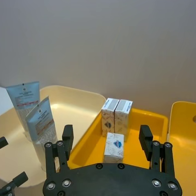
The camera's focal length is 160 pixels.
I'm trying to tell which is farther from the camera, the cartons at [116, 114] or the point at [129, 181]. the cartons at [116, 114]
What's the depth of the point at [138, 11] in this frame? 37.1cm
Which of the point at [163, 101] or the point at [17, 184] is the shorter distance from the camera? the point at [17, 184]
